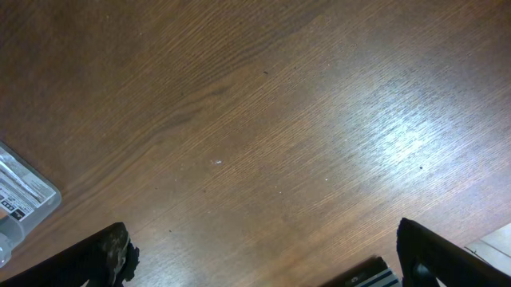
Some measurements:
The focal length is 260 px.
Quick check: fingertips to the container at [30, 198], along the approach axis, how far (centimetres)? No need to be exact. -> 15 centimeters
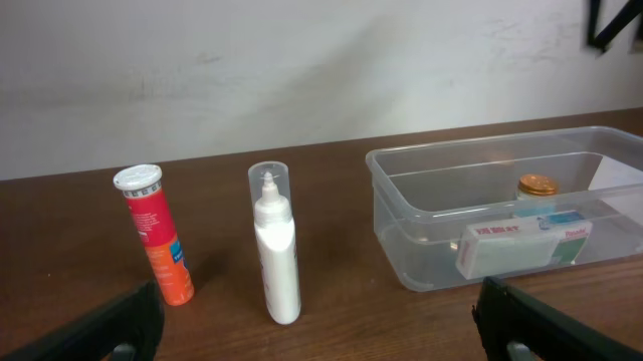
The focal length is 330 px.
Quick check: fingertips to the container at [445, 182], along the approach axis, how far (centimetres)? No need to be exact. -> 29 centimeters
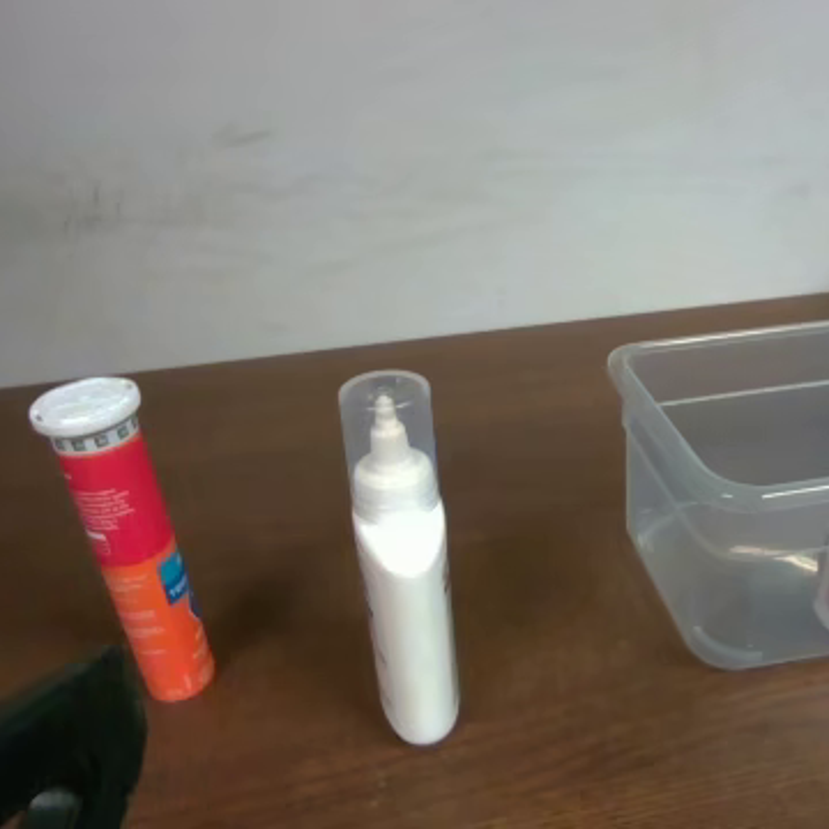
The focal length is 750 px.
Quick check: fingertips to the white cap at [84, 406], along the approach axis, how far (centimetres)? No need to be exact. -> 16 centimeters
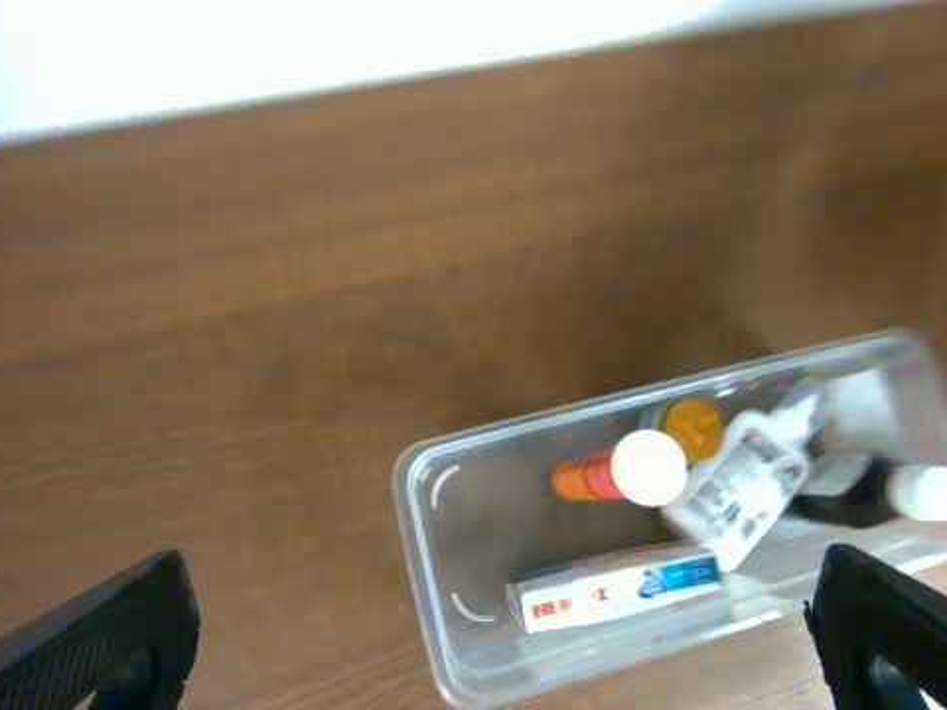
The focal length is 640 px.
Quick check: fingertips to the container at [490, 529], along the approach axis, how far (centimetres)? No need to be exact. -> 26 centimeters
